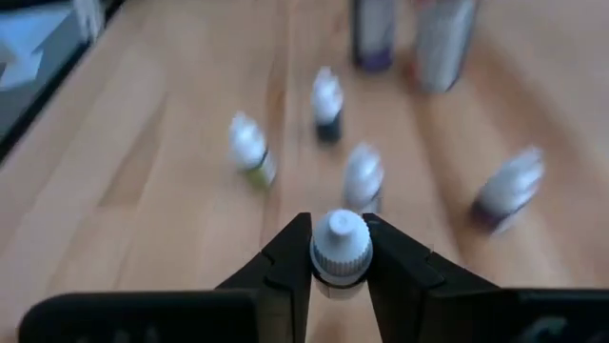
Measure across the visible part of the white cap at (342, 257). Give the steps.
True size ≈ 2.1 cm
Edges: (331, 210), (350, 286)
Size in the image = √((350 - 331)² + (286 - 210)²) = 78 px
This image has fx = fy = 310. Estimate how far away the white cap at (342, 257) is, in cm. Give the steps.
Distance from the camera = focal length · true size / size in the image = 310 · 2.1 / 78 = 8.3 cm
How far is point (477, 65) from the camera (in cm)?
23.0
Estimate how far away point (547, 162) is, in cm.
17.2
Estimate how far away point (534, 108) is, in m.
0.20
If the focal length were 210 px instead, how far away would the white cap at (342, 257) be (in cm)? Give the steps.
Distance from the camera = focal length · true size / size in the image = 210 · 2.1 / 78 = 5.7 cm
